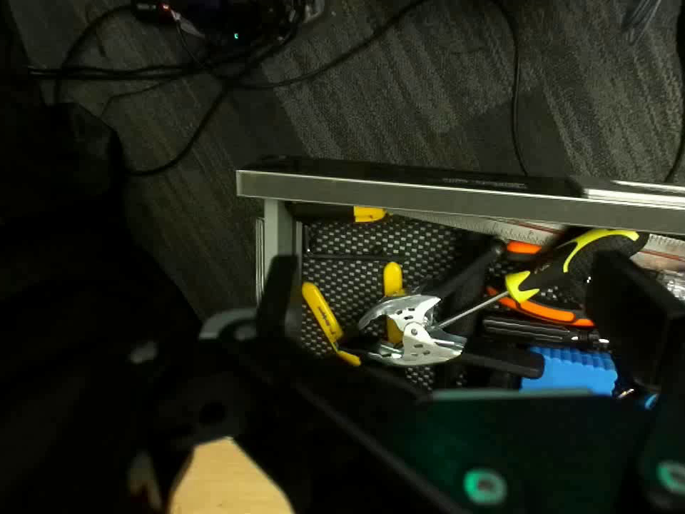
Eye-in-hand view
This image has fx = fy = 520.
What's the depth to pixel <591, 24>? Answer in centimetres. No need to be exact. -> 108 cm
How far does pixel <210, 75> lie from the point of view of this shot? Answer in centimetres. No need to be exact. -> 130 cm
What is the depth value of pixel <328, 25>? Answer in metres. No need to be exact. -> 1.20 m
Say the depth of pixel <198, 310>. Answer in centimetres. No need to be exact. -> 149 cm
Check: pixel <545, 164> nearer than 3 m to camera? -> Yes
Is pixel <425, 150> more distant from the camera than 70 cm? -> Yes
